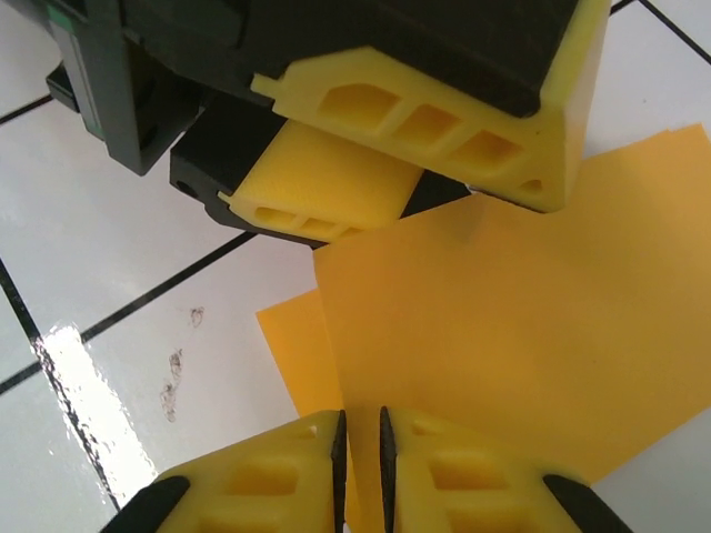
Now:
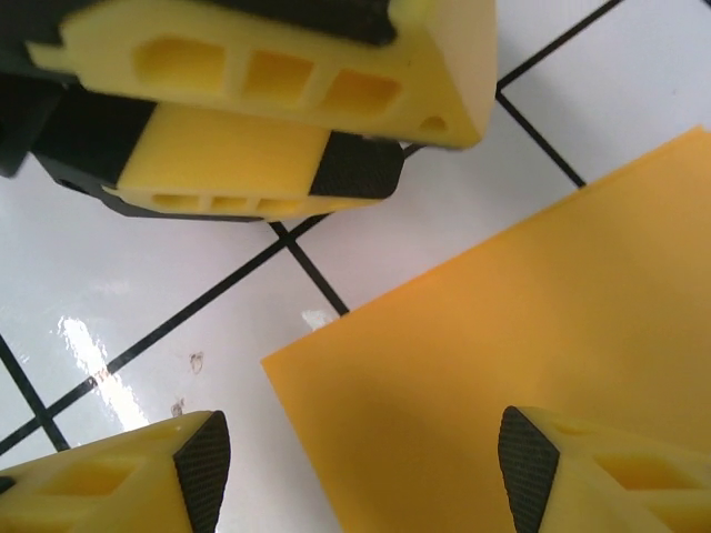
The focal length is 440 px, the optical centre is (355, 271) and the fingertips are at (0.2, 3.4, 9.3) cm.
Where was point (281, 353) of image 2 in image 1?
[275, 308]
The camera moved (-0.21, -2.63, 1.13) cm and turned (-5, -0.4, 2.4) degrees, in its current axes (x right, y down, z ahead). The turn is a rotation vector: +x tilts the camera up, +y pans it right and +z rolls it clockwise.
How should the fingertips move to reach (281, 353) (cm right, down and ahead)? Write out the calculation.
Same point in image 1: (275, 308)
Lens distortion: small
Without the rotation = (275, 308) rotated by (5, 0.4, -2.4) degrees = (279, 273)
Parallax in y = 273 - 353 = -80 px
Pixels from centre = 273 - 271 = 2 px
Depth = (focal length * move down - pixels from centre * move ahead) / parallax = (440 * (-2.63) - 2 * 1.13) / (-80) = (-1157.2 - 2.26) / (-80) = -1159.46 / (-80) = 14.5 cm
Right of the camera = (x - centre x) * depth / focal length = (281 - 355) * 14.5 / 440 = -2.4 cm
Down from the camera = (y - centre y) * depth / focal length = (353 - 271) * 14.5 / 440 = 2.7 cm
Offset = (right, down, depth) - fingertips = (-2.4, 2.7, 14.5) - (0.2, 3.4, 9.3) = (-2.6, -0.7, 5.2) cm
Between the fingers? no
